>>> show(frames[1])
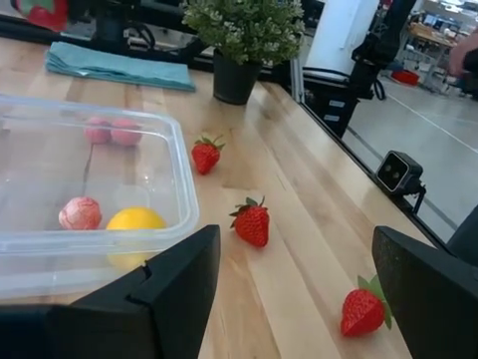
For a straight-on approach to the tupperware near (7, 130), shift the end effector 238 mm to the left and 4 mm up.
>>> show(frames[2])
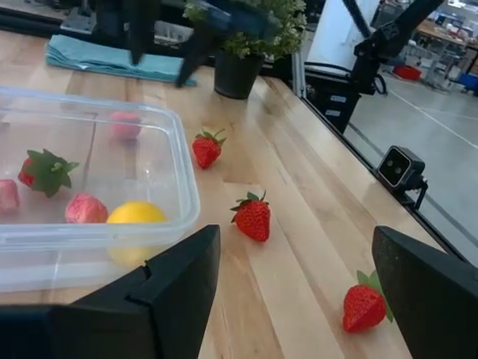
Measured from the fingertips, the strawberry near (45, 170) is 250 mm away.
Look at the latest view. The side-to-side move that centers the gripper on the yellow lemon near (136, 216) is 103 mm to the left.
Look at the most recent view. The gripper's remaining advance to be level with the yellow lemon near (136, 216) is 106 mm.
